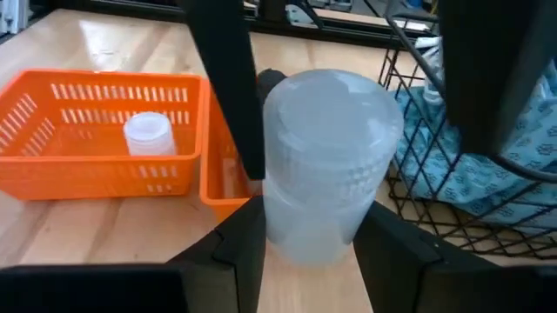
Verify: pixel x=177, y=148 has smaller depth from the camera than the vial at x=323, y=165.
No
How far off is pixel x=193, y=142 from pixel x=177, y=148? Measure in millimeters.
16 millimeters
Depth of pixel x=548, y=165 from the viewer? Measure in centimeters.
20.7 centimeters
